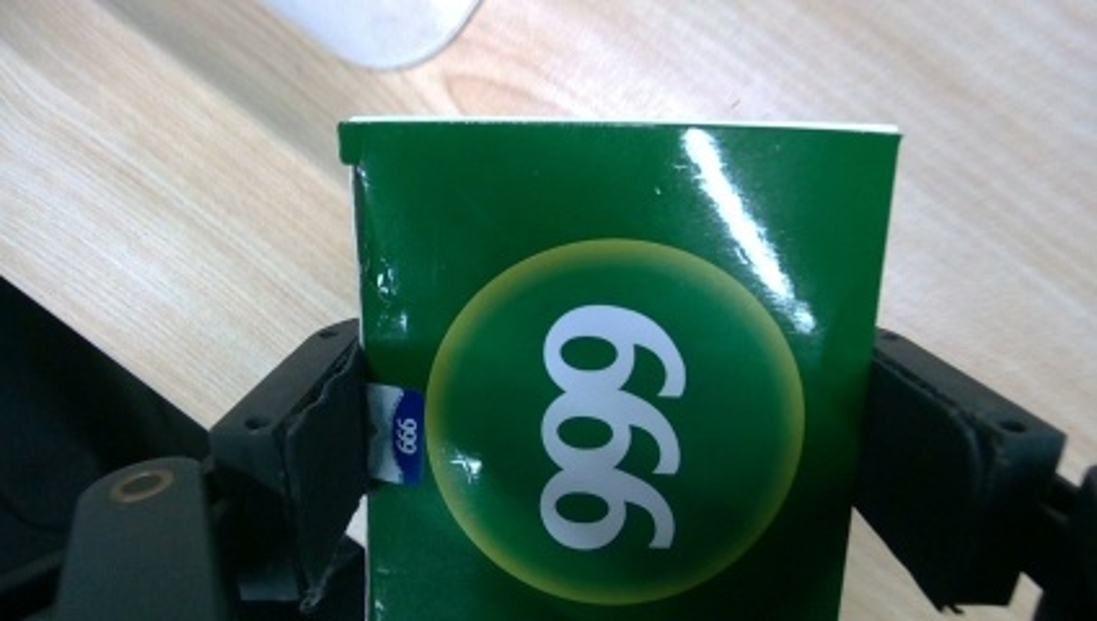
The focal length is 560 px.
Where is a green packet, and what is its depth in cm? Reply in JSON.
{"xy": [622, 267], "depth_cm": 7.8}
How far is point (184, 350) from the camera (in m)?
0.174
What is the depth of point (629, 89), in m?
0.159
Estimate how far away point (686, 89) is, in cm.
15.8
